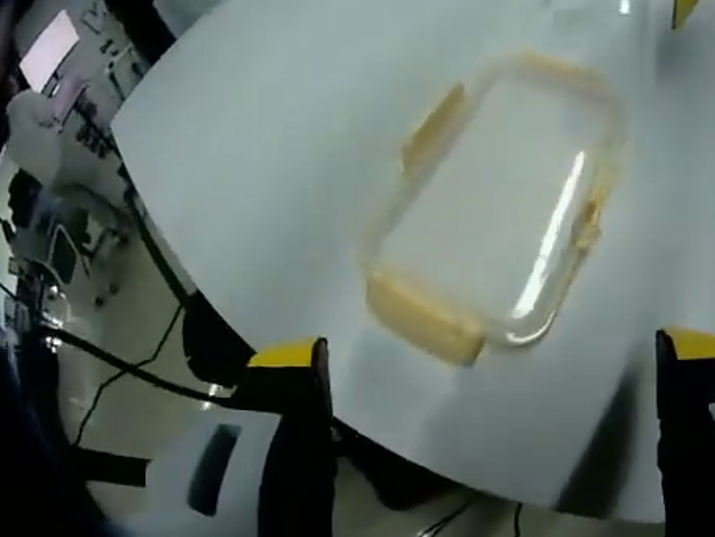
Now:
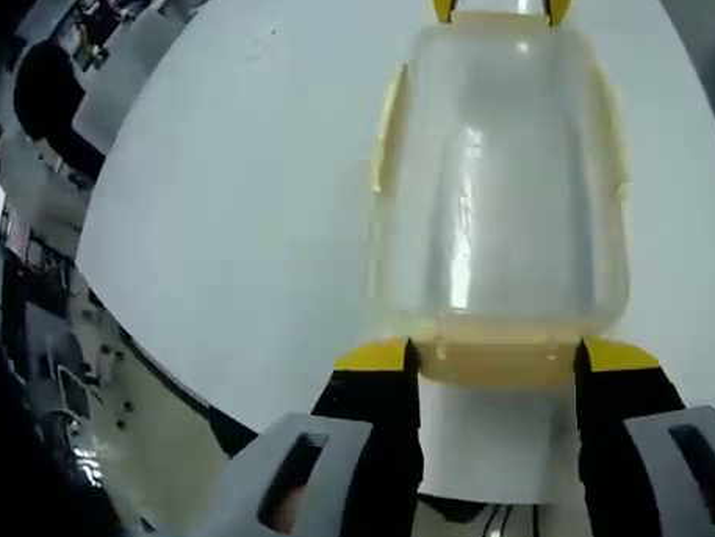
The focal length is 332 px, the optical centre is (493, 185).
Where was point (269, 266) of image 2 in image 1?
[299, 132]
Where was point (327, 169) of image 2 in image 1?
[395, 61]
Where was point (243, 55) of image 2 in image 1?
out of view
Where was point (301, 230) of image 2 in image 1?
[346, 105]
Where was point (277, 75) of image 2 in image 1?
out of view
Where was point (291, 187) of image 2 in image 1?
[352, 70]
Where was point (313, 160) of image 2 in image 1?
[383, 52]
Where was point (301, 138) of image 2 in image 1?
[377, 35]
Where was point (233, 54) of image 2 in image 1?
out of view
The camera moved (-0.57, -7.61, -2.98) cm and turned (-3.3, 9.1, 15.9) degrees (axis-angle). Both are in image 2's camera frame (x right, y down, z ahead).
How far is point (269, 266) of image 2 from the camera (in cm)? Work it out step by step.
Same point in image 1: (299, 132)
Lens distortion: too large to triangulate
Estimated depth ~ 23.4 cm
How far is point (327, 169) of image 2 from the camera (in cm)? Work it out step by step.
Same point in image 1: (395, 61)
Lens distortion: too large to triangulate
Estimated depth ~ 27.4 cm
